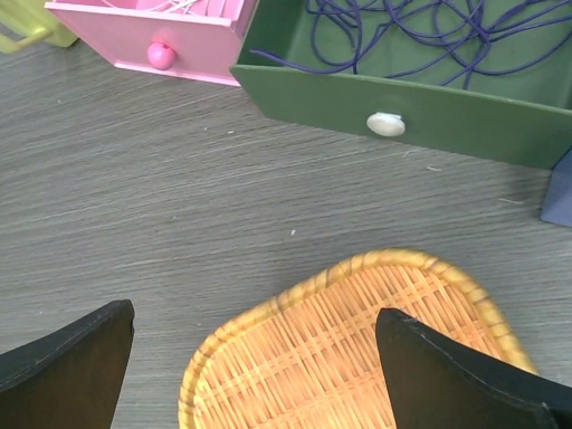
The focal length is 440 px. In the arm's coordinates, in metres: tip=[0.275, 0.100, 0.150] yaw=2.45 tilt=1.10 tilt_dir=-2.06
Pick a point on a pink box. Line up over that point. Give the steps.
Pink box: pixel (190, 41)
Spot straight below the gripper: (329, 331)
Error right in the image ~ -0.076 m
Error up in the image ~ 0.183 m
Image right, in the arm's axes = (cos(yaw), sin(yaw)) = (cos(2.45), sin(2.45)) = (-0.770, 0.638)
Image up, in the arm's axes = (-sin(yaw), cos(yaw)) = (-0.638, -0.770)
Move = error right * image right + error up * image up = -0.076 * (-0.770, 0.638) + 0.183 * (-0.638, -0.770) = (-0.058, -0.189) m
Target = tip + move = (0.275, 0.100) + (-0.058, -0.189) = (0.217, -0.089) m
Length of the move = sqrt((-0.058)**2 + (-0.189)**2) = 0.198 m
Lined up to begin with (within 0.02 m)? 0.198 >= 0.02, so no
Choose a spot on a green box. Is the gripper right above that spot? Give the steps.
Green box: pixel (523, 118)
Spot straight below the gripper: (329, 331)
Error right in the image ~ 0.103 m
Error up in the image ~ 0.095 m
Image right, in the arm's axes = (cos(yaw), sin(yaw)) = (cos(2.45), sin(2.45)) = (-0.770, 0.638)
Image up, in the arm's axes = (-sin(yaw), cos(yaw)) = (-0.638, -0.770)
Move = error right * image right + error up * image up = 0.103 * (-0.770, 0.638) + 0.095 * (-0.638, -0.770) = (-0.140, -0.007) m
Target = tip + move = (0.275, 0.100) + (-0.140, -0.007) = (0.135, 0.093) m
Length of the move = sqrt((-0.140)**2 + (-0.007)**2) = 0.140 m
Lined up (within 0.02 m)? 0.140 >= 0.02, so no
